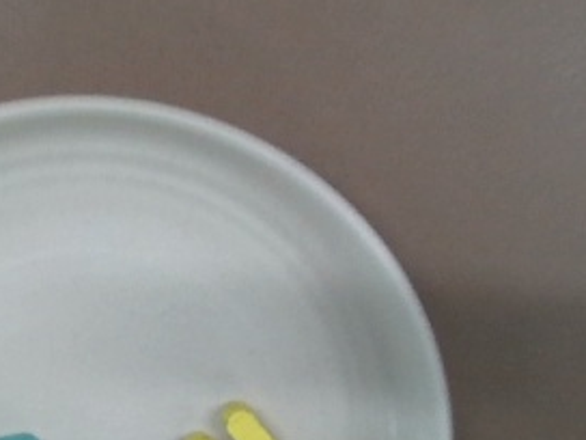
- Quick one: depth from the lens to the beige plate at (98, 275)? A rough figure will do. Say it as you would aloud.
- twenty-three centimetres
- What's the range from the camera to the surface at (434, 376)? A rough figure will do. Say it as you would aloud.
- twenty-three centimetres
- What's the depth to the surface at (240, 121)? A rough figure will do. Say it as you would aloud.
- twenty-three centimetres
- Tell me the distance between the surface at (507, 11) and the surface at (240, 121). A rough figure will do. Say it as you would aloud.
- eight centimetres
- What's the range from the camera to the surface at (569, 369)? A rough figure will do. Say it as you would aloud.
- twenty-six centimetres
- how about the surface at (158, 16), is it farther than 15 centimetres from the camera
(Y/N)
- Y
